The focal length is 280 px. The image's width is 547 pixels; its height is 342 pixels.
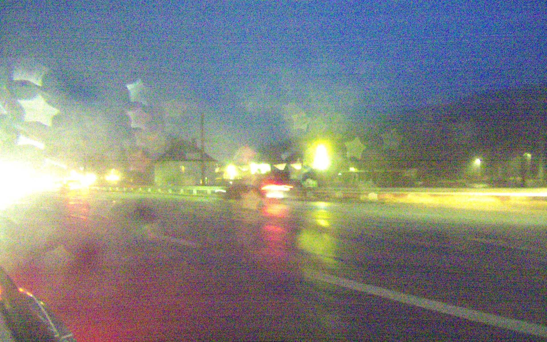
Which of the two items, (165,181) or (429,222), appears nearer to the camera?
(429,222)

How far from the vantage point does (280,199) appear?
47.9 feet

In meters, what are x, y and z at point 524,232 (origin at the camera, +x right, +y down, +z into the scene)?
(6.00, 1.43, 6.69)

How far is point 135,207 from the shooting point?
48.6 ft

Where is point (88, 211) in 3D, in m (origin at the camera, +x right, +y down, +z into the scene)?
(-8.23, 1.84, 12.91)

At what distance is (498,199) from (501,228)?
6683 mm

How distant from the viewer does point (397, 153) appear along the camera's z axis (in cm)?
5242

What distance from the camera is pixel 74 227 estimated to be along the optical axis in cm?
871

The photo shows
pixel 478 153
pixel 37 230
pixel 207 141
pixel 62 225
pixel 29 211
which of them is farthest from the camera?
pixel 478 153

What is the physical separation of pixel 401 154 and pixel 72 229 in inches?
2105

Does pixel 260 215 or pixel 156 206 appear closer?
pixel 260 215

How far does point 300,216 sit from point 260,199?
5295 mm

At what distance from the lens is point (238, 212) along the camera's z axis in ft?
39.3

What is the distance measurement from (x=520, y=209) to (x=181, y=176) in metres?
69.6

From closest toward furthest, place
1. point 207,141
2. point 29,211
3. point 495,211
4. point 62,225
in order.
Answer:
point 62,225, point 495,211, point 29,211, point 207,141

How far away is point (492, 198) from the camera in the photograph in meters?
12.6

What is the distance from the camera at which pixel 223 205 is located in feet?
48.6

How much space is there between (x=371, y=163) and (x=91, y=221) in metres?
52.6

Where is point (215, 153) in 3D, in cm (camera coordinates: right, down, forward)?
(-761, -224, 4025)

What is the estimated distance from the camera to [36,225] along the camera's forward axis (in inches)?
371

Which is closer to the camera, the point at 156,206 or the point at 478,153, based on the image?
the point at 156,206

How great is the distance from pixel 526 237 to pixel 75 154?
2146 inches

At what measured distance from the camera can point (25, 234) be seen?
7.66m
